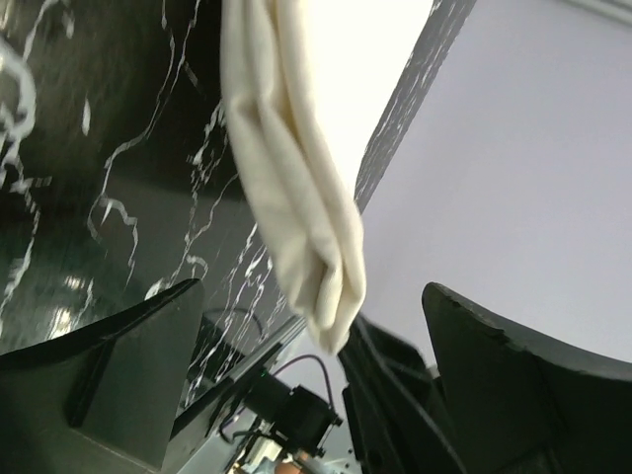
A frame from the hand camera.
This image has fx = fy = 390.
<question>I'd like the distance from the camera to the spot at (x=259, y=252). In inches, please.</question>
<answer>13.6</answer>
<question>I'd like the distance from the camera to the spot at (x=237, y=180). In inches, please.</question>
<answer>9.4</answer>
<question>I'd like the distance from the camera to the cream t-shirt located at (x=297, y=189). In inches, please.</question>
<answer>6.4</answer>
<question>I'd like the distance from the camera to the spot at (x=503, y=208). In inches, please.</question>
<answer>28.8</answer>
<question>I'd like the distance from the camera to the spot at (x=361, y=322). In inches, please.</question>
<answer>8.3</answer>
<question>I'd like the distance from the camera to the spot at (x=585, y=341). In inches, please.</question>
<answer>28.2</answer>
